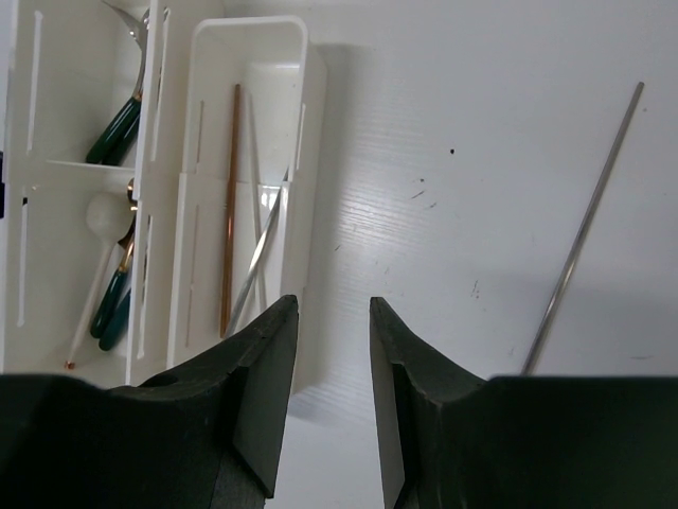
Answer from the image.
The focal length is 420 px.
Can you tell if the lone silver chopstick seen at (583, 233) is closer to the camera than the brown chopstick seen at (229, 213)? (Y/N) Y
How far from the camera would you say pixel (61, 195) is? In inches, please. Roughly 15.6 in from the viewpoint.
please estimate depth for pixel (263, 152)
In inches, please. Depth: 14.5 in.
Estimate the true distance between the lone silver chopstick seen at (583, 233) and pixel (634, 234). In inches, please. Just about 1.3 in.
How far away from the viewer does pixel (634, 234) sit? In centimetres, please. Approximately 28.9 cm.
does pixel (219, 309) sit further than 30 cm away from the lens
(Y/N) Y
